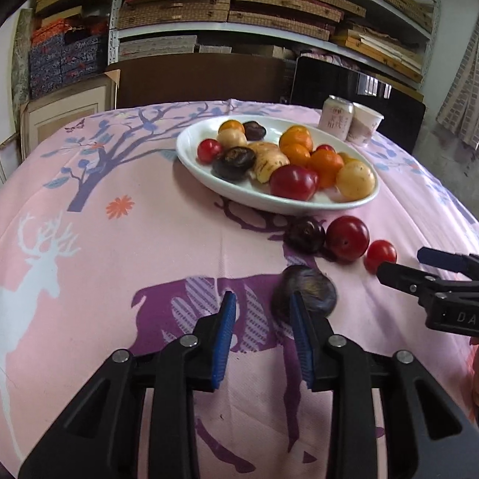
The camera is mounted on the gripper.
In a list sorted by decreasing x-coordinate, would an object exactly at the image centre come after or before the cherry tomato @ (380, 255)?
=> after
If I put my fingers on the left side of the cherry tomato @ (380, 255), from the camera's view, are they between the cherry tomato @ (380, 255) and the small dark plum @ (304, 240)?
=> yes
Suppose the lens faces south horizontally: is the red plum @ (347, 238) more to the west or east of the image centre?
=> west
